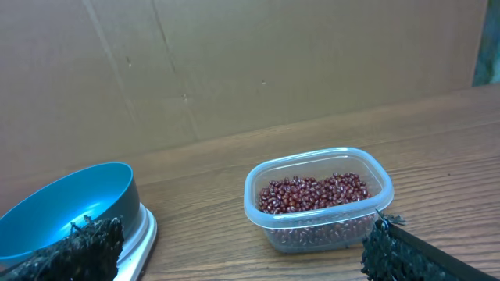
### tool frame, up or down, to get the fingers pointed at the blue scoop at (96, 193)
Shift down.

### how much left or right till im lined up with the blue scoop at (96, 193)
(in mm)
Close to 238 mm left.

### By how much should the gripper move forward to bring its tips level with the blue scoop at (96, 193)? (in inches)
9.8 in or so.

